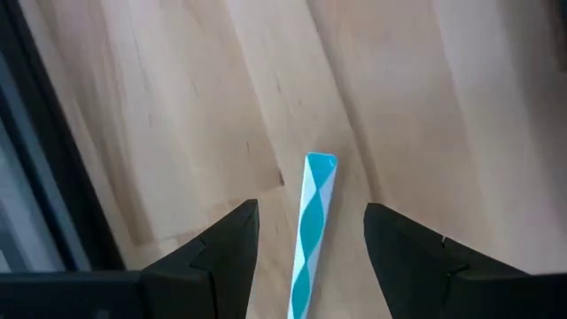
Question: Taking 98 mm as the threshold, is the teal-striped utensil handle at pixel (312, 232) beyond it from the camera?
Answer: yep

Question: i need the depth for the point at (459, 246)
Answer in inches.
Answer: 2.7 in

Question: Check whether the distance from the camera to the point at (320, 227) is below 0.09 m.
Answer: nope

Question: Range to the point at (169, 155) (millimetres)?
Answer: 142 mm

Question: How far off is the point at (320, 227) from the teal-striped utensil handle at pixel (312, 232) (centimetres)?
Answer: 0.4 cm

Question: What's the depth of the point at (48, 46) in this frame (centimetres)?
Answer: 14.0 cm

